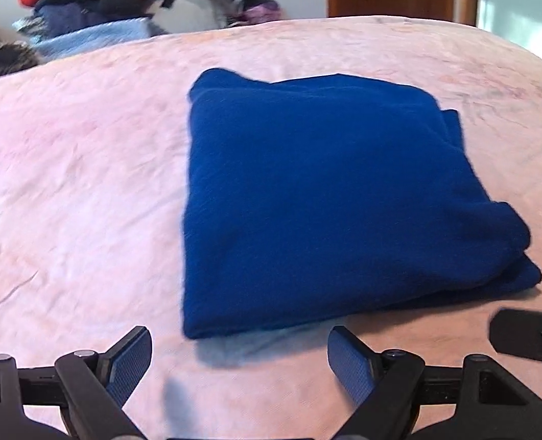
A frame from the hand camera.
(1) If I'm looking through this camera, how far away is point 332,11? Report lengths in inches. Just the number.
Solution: 85.5
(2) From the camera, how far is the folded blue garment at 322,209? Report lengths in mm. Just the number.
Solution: 204
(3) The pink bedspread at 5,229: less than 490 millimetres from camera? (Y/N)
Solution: Y
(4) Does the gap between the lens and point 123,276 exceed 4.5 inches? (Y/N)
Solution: Y
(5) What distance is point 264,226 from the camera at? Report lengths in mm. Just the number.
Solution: 195
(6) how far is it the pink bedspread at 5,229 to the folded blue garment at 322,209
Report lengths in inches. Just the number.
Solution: 9.4
